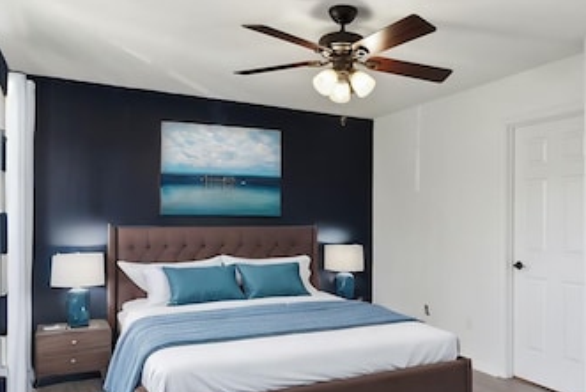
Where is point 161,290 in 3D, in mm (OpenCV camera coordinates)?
(-992, 743, 4372)

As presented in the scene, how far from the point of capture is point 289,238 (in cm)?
536

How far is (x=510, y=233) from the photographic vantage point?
13.8 feet

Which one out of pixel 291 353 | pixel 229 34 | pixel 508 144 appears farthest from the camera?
pixel 508 144

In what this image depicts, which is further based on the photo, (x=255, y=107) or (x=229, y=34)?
(x=255, y=107)

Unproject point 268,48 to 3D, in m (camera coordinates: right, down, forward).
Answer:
(-0.14, -0.96, 3.67)

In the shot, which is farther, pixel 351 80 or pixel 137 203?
pixel 137 203

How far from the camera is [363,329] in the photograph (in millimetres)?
3314

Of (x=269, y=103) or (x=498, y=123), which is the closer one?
(x=498, y=123)

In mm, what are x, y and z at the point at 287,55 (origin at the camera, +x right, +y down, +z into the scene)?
(-12, -959, 3809)

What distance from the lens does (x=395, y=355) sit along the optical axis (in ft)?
9.94

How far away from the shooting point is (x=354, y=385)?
2848 millimetres

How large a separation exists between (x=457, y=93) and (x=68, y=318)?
12.3ft

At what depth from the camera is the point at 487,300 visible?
4372mm

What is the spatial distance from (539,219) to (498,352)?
3.90 feet

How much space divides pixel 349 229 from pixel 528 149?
228 cm

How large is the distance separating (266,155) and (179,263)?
1.34 m

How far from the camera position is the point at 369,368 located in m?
2.95

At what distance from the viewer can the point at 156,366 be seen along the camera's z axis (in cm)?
275

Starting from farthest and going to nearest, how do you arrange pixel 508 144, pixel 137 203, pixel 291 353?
pixel 137 203, pixel 508 144, pixel 291 353

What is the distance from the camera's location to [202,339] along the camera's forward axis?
3.00 m

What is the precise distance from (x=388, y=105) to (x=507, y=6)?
2518 millimetres

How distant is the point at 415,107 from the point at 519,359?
2.62 meters
